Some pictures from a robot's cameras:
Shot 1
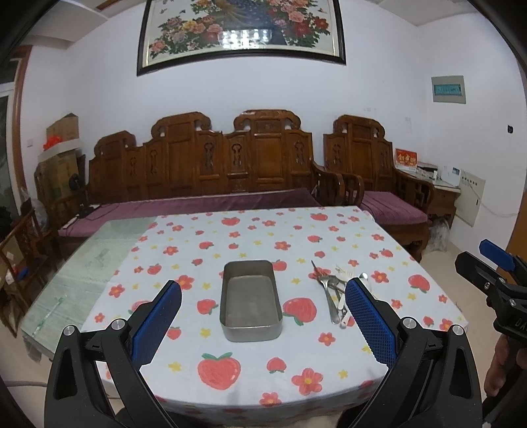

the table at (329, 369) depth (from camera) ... 0.29 m.
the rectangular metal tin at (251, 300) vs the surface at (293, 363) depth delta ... 0.15 m.
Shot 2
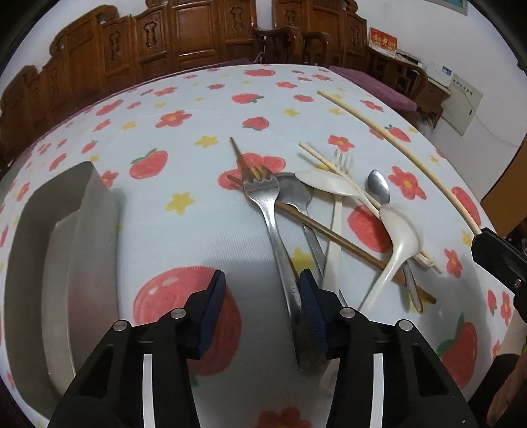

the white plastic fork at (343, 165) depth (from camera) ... 0.20 m.
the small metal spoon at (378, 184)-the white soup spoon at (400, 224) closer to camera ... The white soup spoon.
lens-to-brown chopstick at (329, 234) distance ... 0.15 m.
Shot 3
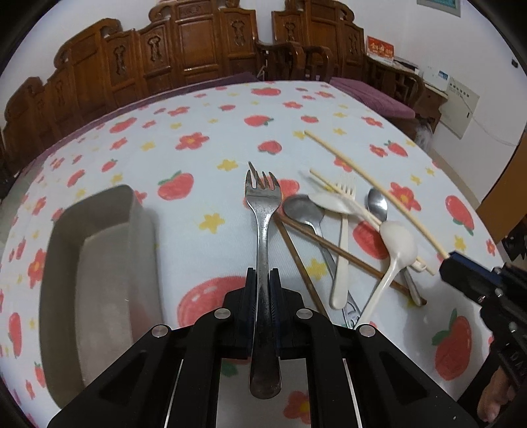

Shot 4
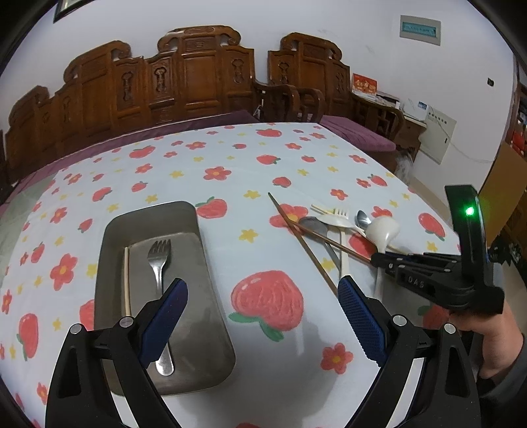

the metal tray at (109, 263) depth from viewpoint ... 0.18 m.
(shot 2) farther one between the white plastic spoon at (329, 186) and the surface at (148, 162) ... The surface at (148, 162).
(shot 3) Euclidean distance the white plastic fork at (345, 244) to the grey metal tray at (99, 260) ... 0.26 m.
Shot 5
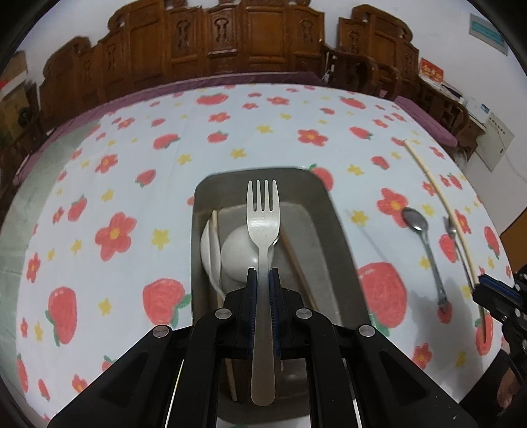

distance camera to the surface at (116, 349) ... 0.13 m.
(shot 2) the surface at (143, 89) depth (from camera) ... 0.36 m.
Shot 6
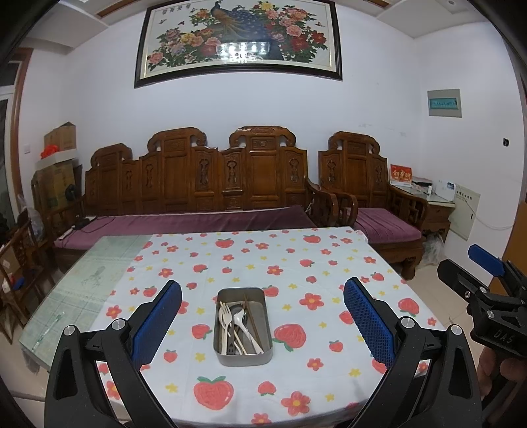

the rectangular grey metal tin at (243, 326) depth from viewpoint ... 0.44 m.
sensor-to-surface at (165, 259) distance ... 0.72 m.
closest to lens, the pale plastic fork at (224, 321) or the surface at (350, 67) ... The pale plastic fork at (224, 321).
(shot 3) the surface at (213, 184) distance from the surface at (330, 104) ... 0.37 m.
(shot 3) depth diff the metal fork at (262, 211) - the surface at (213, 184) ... -0.08 m.
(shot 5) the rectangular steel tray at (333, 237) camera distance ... 0.18 m.
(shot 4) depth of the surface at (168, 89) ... 0.92 m.
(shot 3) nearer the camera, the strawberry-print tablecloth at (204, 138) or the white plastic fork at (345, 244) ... The white plastic fork.
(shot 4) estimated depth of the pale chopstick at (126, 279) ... 0.20 m.
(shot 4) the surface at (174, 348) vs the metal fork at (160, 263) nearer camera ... The surface at (174, 348).
